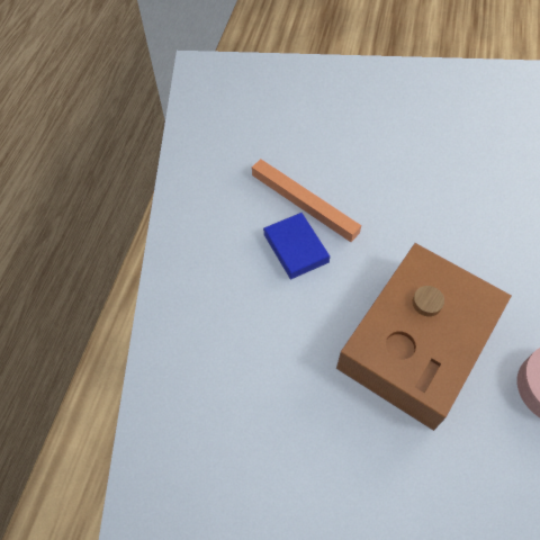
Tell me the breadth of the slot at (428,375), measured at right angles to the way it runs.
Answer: ~0.3 inches
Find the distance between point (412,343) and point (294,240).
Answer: ~5.2 inches
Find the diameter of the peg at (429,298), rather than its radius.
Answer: ~0.9 inches
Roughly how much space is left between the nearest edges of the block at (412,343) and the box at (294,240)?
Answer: ~2.1 inches
